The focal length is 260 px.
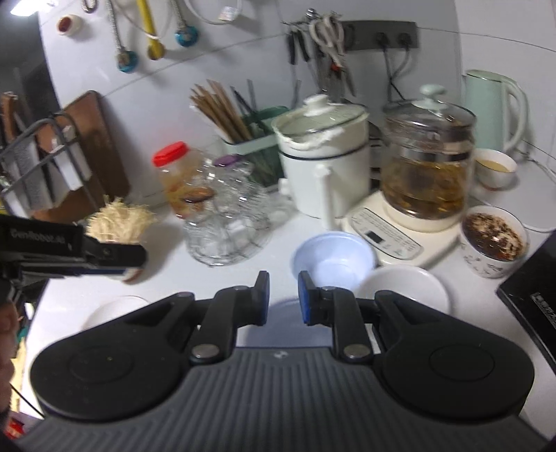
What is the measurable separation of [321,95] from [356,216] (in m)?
0.22

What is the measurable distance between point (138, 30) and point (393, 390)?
701 mm

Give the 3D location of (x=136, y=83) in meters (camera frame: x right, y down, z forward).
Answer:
(-0.353, -0.316, 0.492)

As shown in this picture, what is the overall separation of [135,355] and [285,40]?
66.4 cm

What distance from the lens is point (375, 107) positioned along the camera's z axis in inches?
26.40

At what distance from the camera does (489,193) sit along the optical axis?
43.3 centimetres

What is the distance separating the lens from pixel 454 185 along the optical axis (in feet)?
0.99

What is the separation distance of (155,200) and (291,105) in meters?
0.45

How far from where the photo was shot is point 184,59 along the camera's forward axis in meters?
0.50

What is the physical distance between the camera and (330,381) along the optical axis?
45 mm

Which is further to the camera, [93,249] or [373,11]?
[373,11]

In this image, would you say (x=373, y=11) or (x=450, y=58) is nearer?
(x=373, y=11)

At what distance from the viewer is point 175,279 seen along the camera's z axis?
439 mm

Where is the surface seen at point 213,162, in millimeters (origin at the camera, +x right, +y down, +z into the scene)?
(-134, -99, 486)

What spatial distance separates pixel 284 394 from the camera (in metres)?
0.04

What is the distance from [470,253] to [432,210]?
8.6 cm

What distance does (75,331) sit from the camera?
1.159 ft

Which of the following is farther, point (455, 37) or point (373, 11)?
point (455, 37)

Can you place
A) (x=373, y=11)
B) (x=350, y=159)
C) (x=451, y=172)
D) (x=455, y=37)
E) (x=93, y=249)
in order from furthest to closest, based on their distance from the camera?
(x=455, y=37) → (x=373, y=11) → (x=350, y=159) → (x=451, y=172) → (x=93, y=249)

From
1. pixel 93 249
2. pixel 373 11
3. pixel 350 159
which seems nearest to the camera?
pixel 93 249

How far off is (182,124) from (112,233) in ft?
1.02

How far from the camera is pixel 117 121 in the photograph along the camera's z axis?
1.717ft

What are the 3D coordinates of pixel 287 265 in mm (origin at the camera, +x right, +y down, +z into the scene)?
(9, 86, 417)
